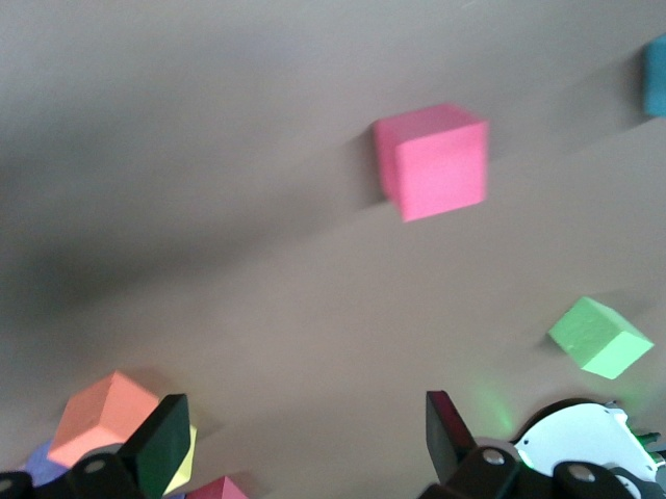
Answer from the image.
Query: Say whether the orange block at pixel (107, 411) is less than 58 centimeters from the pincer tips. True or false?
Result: true
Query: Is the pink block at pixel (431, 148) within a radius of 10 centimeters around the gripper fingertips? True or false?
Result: false
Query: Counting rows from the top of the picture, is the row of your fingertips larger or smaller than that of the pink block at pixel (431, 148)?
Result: larger
